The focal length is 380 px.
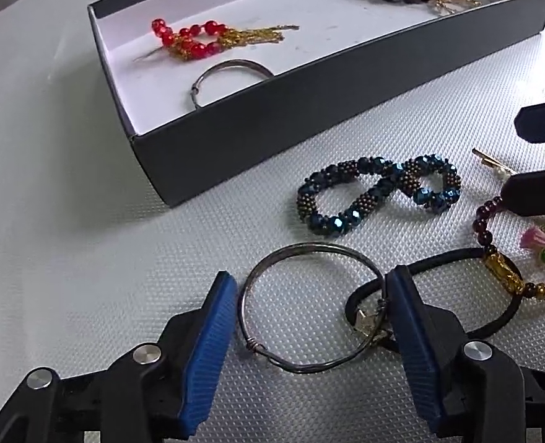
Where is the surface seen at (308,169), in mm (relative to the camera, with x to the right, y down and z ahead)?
(15, -22, 159)

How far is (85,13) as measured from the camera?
30.2 centimetres

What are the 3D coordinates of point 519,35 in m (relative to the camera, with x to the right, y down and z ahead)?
(0.167, -0.125, 0.197)

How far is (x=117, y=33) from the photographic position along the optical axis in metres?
0.23

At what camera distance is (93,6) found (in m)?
0.21

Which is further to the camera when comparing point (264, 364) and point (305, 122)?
point (305, 122)

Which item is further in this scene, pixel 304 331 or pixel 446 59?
pixel 446 59

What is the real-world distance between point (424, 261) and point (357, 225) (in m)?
0.03

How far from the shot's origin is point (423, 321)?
3.44 inches

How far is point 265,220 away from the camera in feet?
0.48

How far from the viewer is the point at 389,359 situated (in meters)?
0.11

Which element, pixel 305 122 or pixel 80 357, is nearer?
pixel 80 357

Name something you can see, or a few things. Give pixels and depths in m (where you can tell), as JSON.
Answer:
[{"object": "table", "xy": [4, 223], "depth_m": 0.164}, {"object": "blue beaded bracelet", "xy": [379, 193]}, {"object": "silver bangle", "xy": [311, 308]}, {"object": "dark tray", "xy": [351, 100], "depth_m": 0.163}, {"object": "black hair tie", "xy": [444, 292]}]

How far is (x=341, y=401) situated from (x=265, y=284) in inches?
1.90

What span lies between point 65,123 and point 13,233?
0.253 ft

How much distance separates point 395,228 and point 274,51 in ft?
0.43

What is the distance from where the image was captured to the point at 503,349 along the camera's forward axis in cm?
10.7

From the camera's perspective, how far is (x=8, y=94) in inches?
9.34
